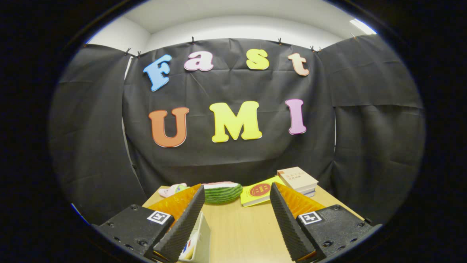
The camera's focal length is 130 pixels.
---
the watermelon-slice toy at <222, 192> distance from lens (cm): 58.7
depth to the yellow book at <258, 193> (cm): 59.6
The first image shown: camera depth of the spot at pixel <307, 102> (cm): 85.4
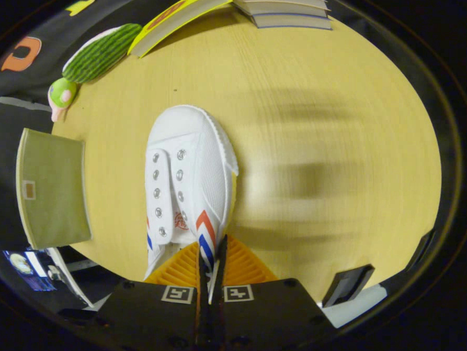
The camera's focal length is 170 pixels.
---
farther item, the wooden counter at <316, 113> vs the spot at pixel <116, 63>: spot at pixel <116, 63>
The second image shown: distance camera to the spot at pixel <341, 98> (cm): 15.8
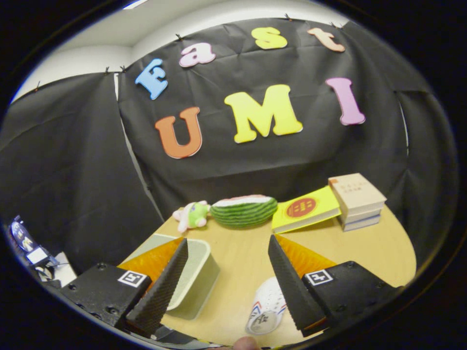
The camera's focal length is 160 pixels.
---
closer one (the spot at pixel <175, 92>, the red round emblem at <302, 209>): red round emblem at <302, 209>
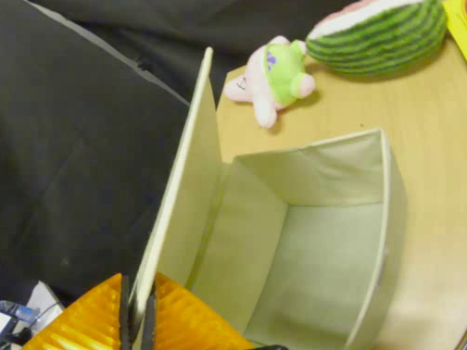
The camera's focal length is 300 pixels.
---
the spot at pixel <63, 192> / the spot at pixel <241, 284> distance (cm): 72.7
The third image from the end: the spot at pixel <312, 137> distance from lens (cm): 16.9
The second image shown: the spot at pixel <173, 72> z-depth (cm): 21.9
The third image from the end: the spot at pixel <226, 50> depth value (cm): 19.6
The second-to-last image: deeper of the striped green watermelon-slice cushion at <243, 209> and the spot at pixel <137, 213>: spot at pixel <137, 213>
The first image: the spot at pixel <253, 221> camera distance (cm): 40.8
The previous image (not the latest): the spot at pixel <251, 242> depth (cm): 54.8
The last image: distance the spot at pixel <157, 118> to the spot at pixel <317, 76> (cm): 58.5
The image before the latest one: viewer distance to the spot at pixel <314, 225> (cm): 53.9
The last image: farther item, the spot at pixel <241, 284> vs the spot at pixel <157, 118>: spot at pixel <157, 118>
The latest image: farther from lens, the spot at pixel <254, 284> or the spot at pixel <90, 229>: spot at pixel <90, 229>
